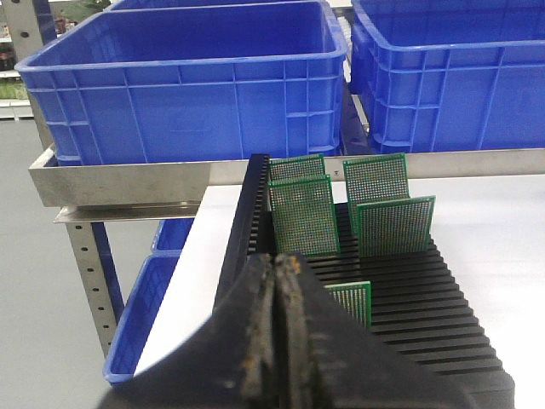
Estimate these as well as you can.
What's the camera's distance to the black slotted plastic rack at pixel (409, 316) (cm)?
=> 30.9 centimeters from the camera.
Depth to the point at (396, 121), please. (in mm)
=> Around 565 millimeters.
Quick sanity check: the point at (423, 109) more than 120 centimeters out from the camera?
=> No.
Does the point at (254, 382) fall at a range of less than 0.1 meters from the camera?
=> Yes.
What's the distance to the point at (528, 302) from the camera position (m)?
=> About 0.358 meters from the camera.
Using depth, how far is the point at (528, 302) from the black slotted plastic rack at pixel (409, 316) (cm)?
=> They're about 12.7 centimeters apart.
